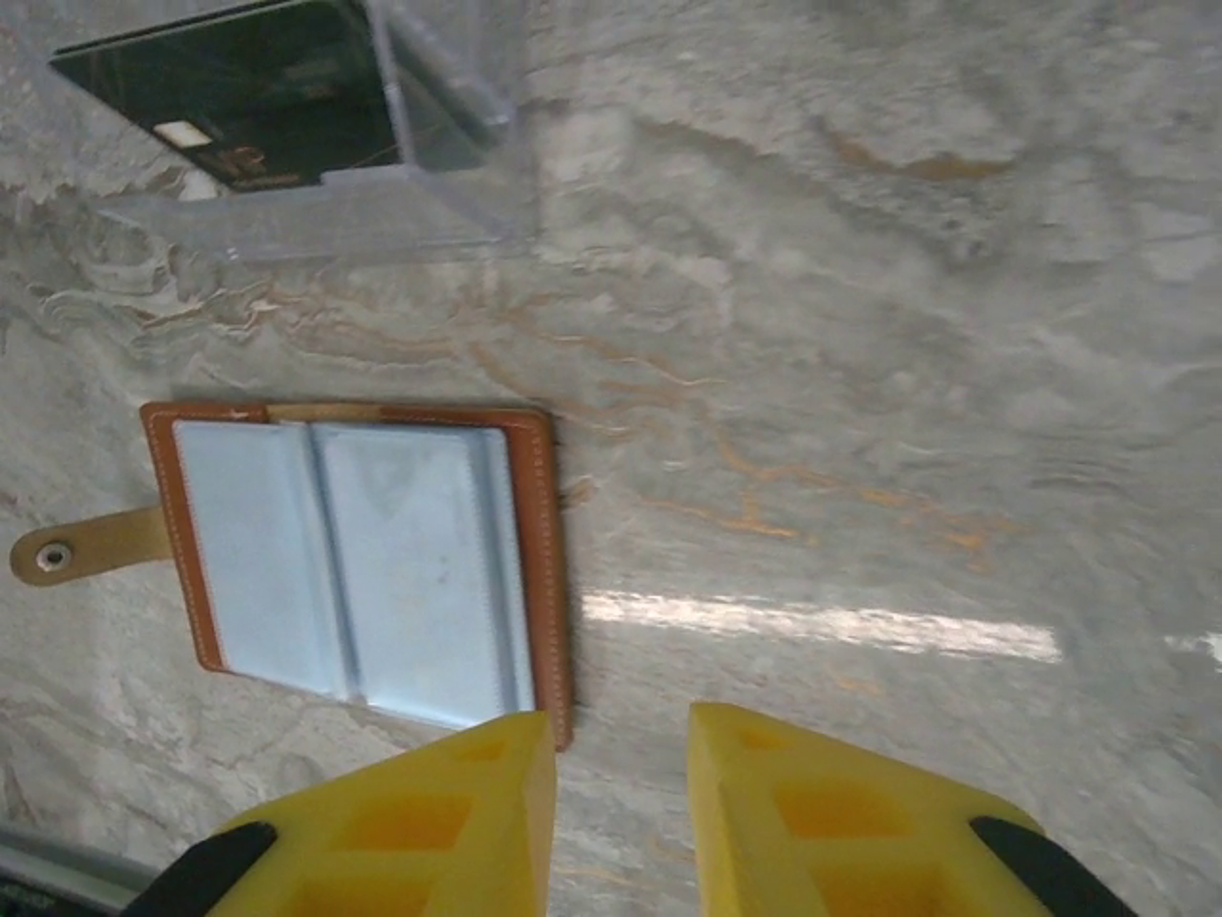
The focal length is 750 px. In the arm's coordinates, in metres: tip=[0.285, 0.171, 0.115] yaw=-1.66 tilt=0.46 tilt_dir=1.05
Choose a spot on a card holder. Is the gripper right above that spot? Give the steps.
Card holder: pixel (354, 564)
Spot straight below the gripper: (789, 505)
Offset right in the image ≈ -0.132 m
Offset up in the image ≈ -0.030 m
Image right, in the arm's axes = (cos(yaw), sin(yaw)) = (cos(-1.66), sin(-1.66)) = (-0.089, -0.996)
Image up, in the arm's axes = (-sin(yaw), cos(yaw)) = (0.996, -0.089)
Move = offset right · image right + offset up · image up = -0.132 · (-0.089, -0.996) + (-0.030) · (0.996, -0.089) = (-0.018, 0.134) m
Goal = tip + move = (0.285, 0.171) + (-0.018, 0.134) = (0.267, 0.305) m
Length of the move = √((-0.018)² + 0.134²) = 0.135 m
Lined up (within 0.02 m)? 0.135 ≥ 0.02, so no
